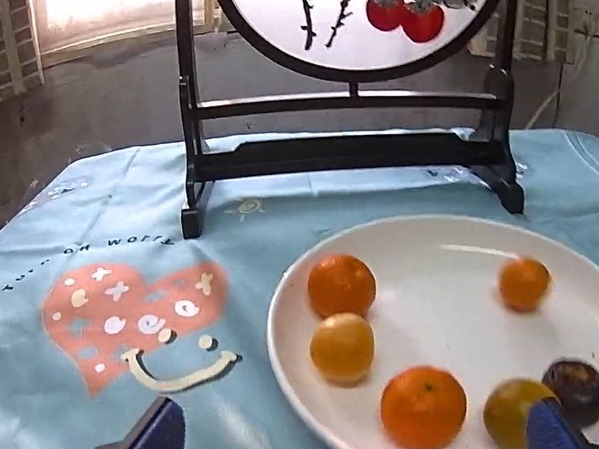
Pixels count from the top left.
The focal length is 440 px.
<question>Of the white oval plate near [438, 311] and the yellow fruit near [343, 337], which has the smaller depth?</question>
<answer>yellow fruit</answer>
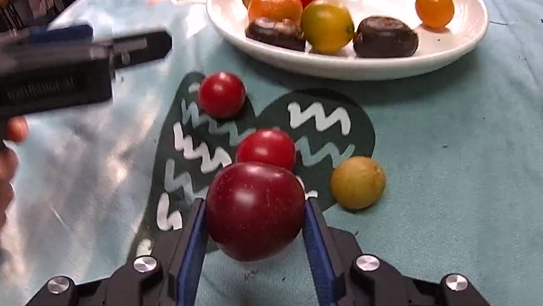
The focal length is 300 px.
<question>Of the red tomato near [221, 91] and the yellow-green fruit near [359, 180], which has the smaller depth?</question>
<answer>yellow-green fruit</answer>
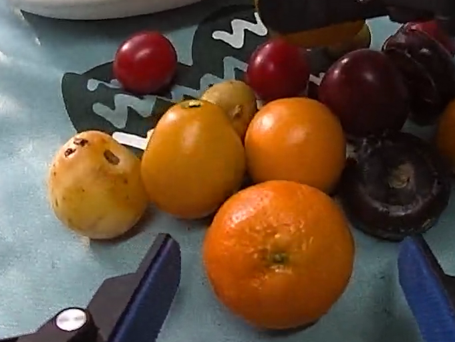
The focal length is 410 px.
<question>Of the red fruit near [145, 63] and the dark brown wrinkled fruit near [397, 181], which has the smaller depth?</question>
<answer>dark brown wrinkled fruit</answer>
